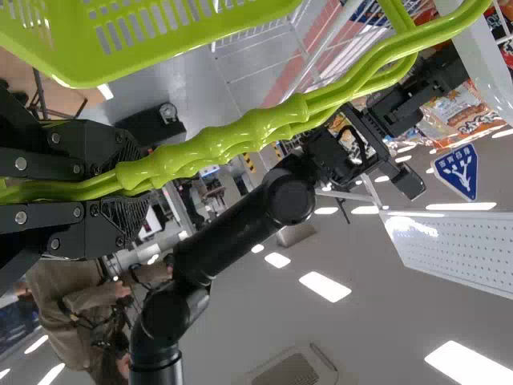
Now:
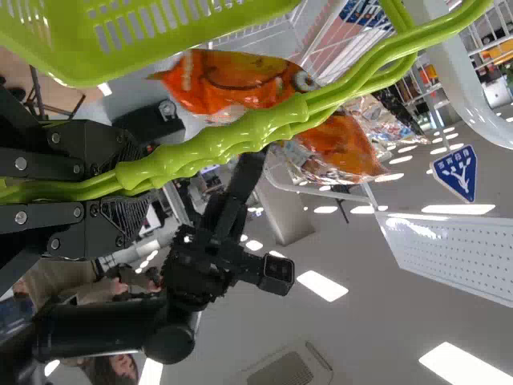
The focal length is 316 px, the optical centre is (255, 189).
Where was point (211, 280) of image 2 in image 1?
moved
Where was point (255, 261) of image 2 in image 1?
moved
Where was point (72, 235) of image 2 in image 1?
on the gripper
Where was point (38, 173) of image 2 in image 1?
on the gripper
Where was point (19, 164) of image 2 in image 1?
on the gripper
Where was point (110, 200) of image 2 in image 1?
on the gripper
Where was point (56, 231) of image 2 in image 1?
on the gripper
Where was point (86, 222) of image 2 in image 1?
on the gripper
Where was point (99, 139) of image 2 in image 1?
on the gripper
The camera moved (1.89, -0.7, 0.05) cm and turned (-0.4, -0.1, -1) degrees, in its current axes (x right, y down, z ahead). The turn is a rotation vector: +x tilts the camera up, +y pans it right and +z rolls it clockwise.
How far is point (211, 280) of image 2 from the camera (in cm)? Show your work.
In image 1: it moved, so can't triangulate
Depth ≈ 36.9 cm
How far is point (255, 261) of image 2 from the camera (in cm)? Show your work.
In image 1: it moved, so can't triangulate
Depth ≈ 36.2 cm
